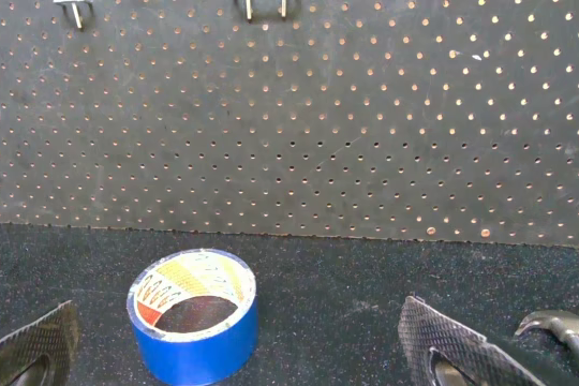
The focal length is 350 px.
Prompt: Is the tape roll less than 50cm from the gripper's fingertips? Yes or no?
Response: Yes

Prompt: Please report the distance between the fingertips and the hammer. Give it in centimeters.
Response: 28.0

